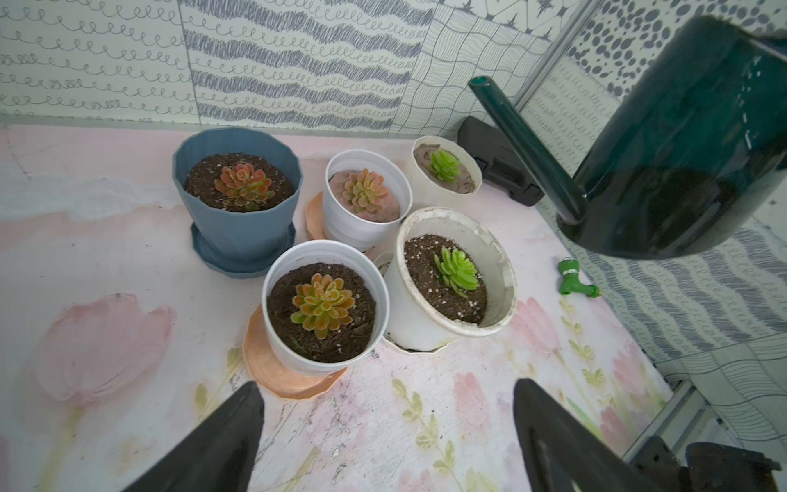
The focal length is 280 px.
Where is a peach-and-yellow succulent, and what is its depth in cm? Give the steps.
Pixel: (321, 301)
Endpoints: (292, 301), (348, 311)
Apparent size = √((348 − 292)² + (311 − 301)²) = 57 px
Actual size ≈ 5.6 cm
Distance from the camera = focal length × actual size ÷ apparent size = 280 × 5.6 ÷ 57 = 27.5 cm
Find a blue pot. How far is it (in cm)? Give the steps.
Pixel: (244, 236)
Endpoints: (191, 216), (298, 160)
Apparent size = √((298 − 191)² + (216 − 160)²) = 121 px
Actual size ≈ 13.8 cm
Distance from the camera = focal length × actual size ÷ apparent size = 280 × 13.8 ÷ 121 = 31.9 cm
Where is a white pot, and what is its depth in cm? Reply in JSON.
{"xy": [422, 330], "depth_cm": 33.7}
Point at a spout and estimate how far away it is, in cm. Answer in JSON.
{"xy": [564, 192], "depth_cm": 22.8}
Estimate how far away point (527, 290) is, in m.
0.566
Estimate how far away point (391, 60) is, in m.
0.567
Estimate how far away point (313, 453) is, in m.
0.306
